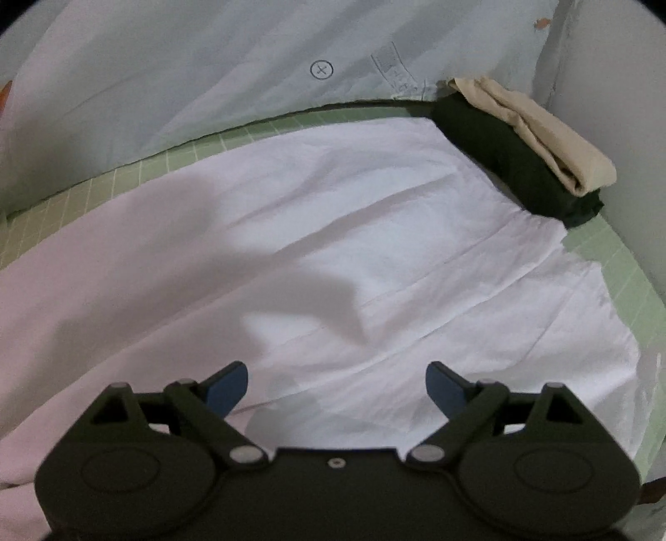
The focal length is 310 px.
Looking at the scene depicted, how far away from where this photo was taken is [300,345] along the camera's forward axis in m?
0.215

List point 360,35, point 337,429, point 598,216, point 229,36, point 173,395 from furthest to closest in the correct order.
point 598,216
point 360,35
point 229,36
point 337,429
point 173,395

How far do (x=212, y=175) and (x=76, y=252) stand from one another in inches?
6.56

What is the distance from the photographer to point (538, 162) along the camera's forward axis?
1.101 feet

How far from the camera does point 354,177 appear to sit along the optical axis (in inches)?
12.90

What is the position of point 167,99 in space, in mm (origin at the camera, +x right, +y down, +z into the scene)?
(-189, -206, 255)

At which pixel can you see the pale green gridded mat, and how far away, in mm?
[175,167], 299 mm

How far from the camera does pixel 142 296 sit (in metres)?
0.212

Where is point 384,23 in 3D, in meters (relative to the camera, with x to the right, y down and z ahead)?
(0.057, -0.331, 0.280)

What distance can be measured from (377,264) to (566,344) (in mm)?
211

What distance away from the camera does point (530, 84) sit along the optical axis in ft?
1.423

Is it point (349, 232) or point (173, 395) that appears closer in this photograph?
point (173, 395)

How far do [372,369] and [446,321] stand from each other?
0.077m

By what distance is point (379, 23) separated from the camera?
0.914ft

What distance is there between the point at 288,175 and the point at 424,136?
235 mm

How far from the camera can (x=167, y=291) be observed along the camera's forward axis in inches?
8.61

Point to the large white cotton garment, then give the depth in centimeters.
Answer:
(333,233), 27.6 centimeters

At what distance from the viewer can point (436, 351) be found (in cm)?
22.7

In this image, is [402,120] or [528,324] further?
[402,120]
